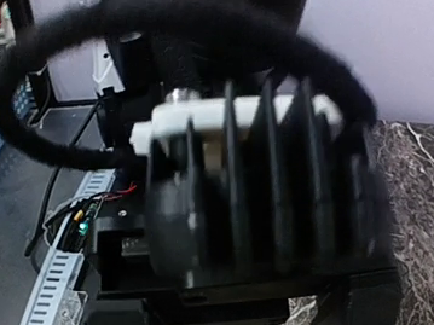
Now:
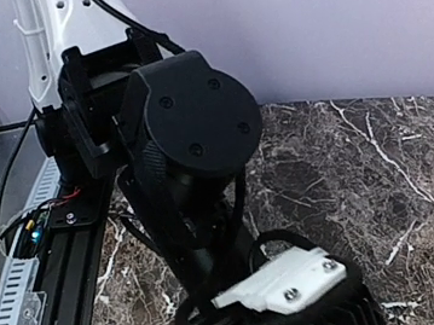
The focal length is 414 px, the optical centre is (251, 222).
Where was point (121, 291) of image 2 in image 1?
hidden
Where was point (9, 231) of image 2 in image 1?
[55, 218]
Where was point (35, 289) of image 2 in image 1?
[76, 288]
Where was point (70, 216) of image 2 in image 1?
[122, 214]
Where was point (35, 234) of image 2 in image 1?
[83, 226]
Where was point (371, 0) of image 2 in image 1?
out of view
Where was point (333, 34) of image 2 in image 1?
[419, 53]
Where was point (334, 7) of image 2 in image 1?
[424, 25]
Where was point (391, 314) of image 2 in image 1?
out of view
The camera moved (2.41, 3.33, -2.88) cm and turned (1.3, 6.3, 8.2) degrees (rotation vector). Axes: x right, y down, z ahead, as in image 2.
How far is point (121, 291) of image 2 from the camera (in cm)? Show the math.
In image 1: hidden, so can't triangulate
Estimated depth: about 42.4 cm
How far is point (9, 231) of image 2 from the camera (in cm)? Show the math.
In image 1: (55, 218)
Lens distortion: too large to triangulate
Estimated depth: about 48.6 cm
